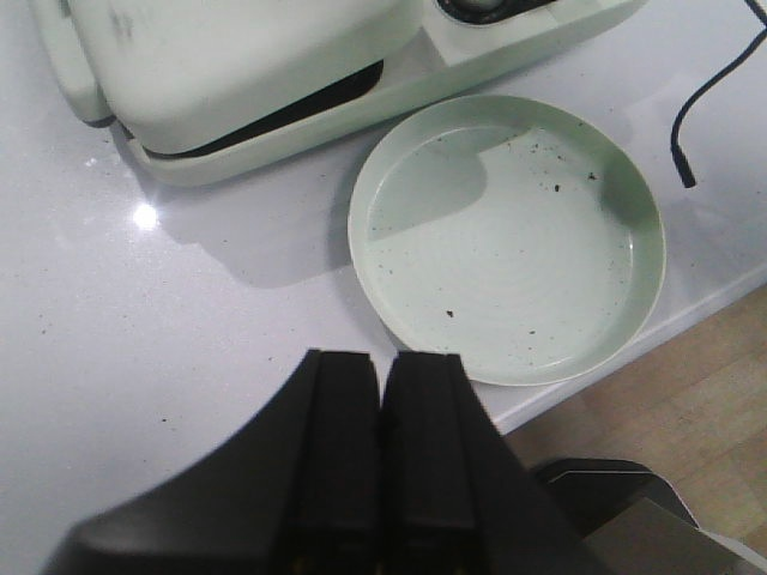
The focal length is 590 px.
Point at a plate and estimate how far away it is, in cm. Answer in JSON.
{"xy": [507, 242], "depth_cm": 36.7}
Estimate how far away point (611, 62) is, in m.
0.423
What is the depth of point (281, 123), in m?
0.317
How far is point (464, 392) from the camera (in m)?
0.100
